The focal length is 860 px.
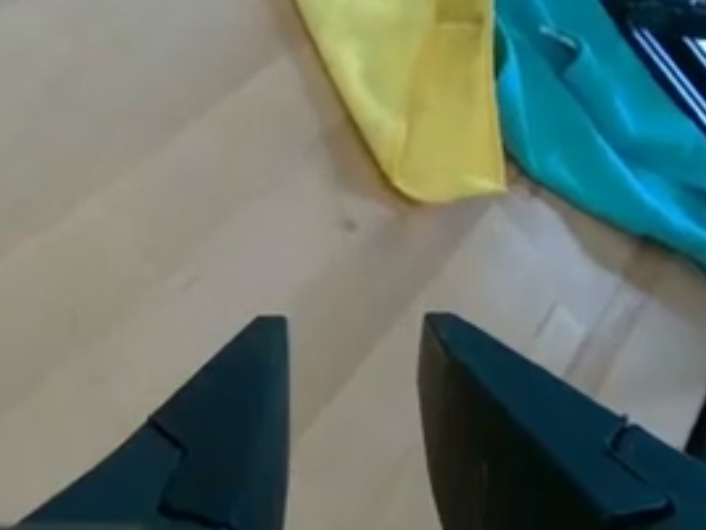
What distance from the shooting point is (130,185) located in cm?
37.6

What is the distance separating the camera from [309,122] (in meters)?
0.452

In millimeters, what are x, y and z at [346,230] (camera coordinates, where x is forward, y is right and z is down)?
(441, -4, -18)

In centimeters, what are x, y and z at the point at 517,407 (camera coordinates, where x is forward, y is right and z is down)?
(8.1, 1.5, 1.3)

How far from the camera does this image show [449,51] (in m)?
0.515

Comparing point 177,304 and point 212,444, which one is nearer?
point 212,444

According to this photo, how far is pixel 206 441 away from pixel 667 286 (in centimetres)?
55.6

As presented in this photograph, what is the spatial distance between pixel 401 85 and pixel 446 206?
74 mm

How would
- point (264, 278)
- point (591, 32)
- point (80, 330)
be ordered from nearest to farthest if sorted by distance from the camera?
point (80, 330)
point (264, 278)
point (591, 32)

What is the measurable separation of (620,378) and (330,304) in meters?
0.204

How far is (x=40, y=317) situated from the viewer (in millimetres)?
334

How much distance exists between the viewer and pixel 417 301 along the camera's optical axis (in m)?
0.453

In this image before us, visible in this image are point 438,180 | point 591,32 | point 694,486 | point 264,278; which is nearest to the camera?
point 694,486

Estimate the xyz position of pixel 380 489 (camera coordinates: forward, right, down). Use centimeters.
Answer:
(40.2, 1.1, 10.2)

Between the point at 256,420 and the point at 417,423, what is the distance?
359 millimetres

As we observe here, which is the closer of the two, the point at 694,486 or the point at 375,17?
the point at 694,486

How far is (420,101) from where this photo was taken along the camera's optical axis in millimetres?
490

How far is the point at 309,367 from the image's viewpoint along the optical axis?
401mm

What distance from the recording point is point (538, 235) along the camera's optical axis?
0.526m

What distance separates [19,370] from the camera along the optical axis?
0.323 meters

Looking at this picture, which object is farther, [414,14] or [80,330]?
[414,14]

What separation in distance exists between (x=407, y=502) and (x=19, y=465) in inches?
7.10

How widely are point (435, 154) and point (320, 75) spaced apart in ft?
0.254
